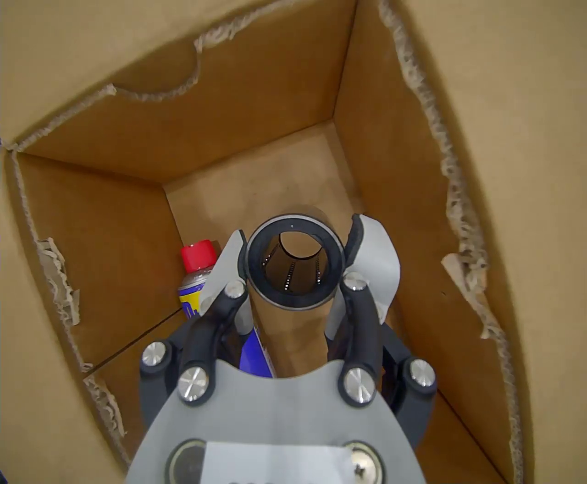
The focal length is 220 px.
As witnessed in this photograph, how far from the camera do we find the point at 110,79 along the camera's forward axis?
4.19 inches

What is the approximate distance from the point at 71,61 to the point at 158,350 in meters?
0.15

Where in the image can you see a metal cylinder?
(295, 261)

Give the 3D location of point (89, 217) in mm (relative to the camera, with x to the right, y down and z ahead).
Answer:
(-147, -14, 159)

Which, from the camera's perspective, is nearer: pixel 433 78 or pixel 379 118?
pixel 433 78

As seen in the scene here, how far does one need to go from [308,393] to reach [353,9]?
0.585 ft

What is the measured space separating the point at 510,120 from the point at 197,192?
0.867 ft

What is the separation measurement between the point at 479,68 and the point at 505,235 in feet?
0.24

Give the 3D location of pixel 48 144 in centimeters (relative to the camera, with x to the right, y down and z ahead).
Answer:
(-14.9, -5.8, 12.7)

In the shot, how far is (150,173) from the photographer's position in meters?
0.22

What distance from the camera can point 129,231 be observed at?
0.19m

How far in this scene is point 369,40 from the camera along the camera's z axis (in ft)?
0.37

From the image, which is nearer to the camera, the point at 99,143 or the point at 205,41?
the point at 205,41

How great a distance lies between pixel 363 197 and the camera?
9.18 inches

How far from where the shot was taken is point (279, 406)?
0.175ft

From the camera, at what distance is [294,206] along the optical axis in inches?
9.75

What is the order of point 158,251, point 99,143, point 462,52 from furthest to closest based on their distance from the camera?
point 158,251 → point 99,143 → point 462,52

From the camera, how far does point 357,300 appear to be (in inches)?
2.95
